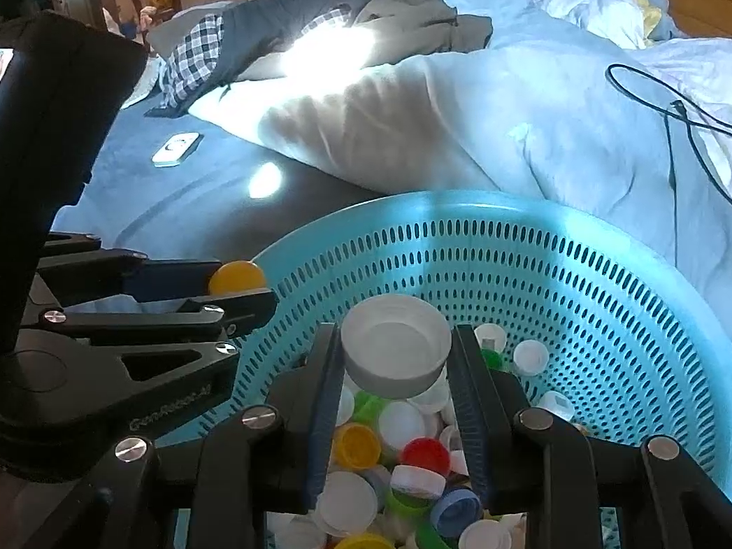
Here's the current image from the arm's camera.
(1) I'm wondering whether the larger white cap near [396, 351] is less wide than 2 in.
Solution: yes
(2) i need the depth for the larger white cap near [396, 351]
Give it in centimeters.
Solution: 11.0 cm
